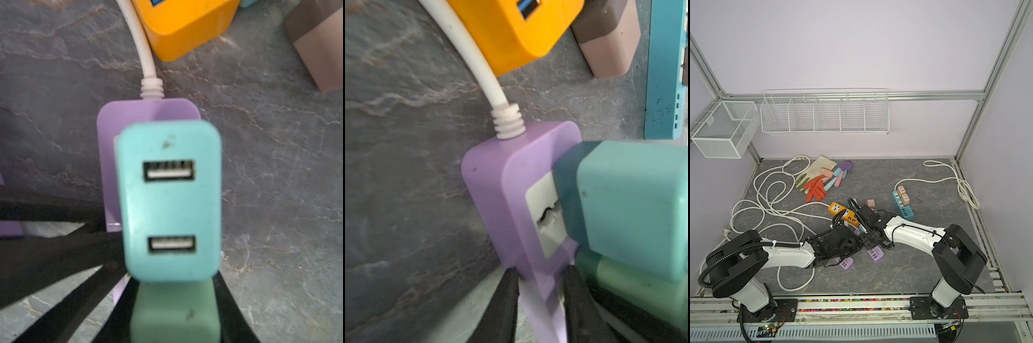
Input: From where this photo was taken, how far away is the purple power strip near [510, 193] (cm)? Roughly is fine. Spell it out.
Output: seven centimetres
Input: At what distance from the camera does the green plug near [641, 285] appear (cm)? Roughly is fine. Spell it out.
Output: seven centimetres
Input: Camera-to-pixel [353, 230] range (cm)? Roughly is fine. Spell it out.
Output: seven centimetres
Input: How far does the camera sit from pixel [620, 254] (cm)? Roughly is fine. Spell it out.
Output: seven centimetres
